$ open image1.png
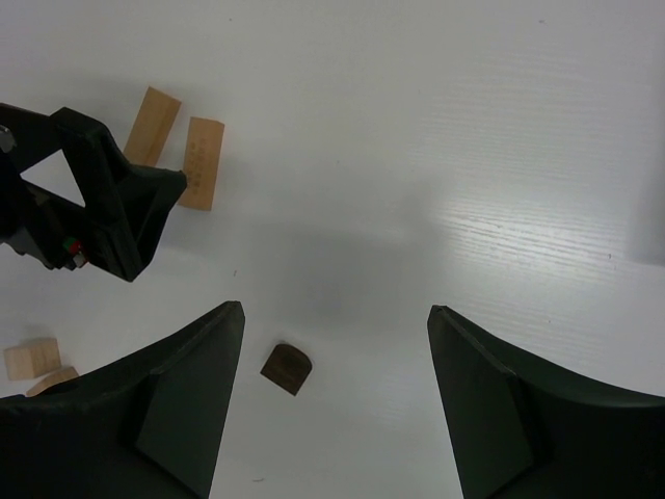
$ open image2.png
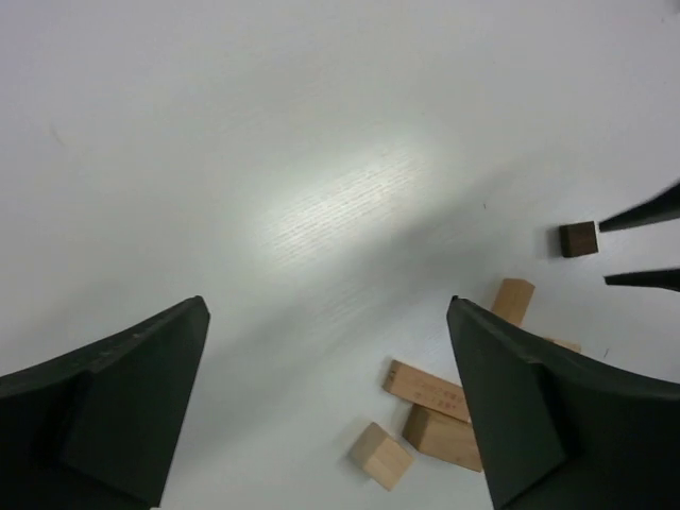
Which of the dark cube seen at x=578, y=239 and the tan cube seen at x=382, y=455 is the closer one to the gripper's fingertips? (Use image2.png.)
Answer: tan cube
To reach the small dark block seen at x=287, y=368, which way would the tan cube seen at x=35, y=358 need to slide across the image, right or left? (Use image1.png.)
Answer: right
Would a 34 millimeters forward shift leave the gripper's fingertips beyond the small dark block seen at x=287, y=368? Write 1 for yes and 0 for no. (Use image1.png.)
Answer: 0
